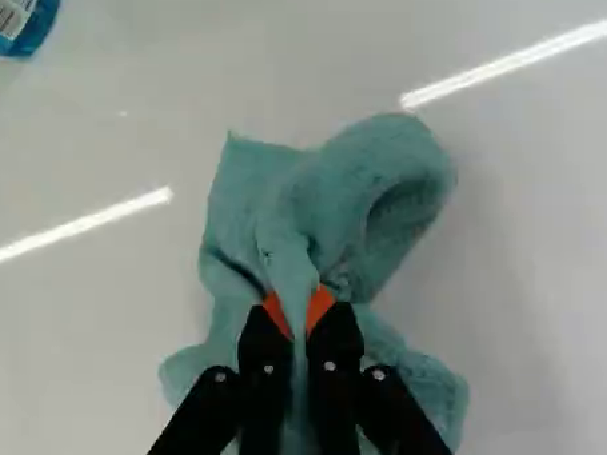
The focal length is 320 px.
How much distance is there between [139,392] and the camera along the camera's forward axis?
26.2 centimetres

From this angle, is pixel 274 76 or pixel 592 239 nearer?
pixel 592 239

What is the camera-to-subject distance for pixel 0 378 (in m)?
0.287

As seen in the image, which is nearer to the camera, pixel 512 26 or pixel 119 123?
pixel 512 26

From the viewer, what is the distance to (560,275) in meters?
0.222

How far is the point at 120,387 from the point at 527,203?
1.170 feet

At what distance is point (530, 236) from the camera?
0.228 m

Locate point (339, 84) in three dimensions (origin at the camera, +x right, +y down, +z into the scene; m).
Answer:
(0.029, -0.116, 0.263)

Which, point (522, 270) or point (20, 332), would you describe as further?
point (20, 332)

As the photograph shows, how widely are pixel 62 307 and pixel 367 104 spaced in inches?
12.76

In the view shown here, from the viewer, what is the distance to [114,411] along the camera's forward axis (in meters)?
0.264

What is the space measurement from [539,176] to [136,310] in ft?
1.100

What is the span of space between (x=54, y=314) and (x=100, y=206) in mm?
110

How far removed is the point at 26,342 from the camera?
0.286m

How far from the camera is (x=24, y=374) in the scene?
283 mm

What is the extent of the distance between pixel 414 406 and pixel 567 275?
186 mm

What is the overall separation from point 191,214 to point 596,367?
32.0cm

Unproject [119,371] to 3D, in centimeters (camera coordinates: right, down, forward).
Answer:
(-16.0, 12.5, 26.7)

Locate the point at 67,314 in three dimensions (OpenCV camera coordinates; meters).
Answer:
(-0.217, 0.080, 0.282)

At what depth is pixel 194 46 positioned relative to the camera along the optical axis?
0.289 m

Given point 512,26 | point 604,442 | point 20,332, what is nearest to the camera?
point 604,442

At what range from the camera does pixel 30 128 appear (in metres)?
0.311

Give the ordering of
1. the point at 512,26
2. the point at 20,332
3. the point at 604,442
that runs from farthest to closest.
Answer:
the point at 20,332
the point at 512,26
the point at 604,442
